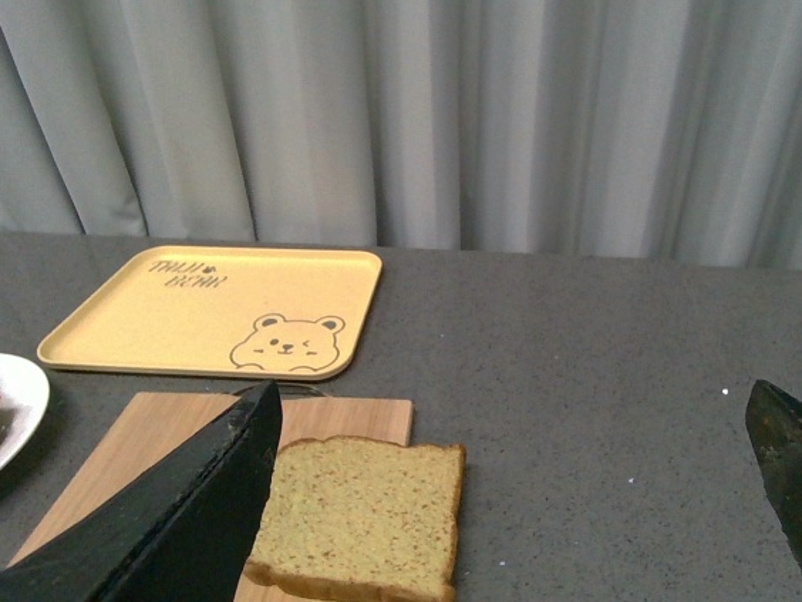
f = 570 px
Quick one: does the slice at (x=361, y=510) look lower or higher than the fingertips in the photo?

lower

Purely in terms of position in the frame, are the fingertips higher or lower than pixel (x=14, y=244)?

lower

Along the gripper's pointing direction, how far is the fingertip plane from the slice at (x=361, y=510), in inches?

6.4 inches

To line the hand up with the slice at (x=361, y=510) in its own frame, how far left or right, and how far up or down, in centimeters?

6.9 centimeters left / 25.0 centimeters down

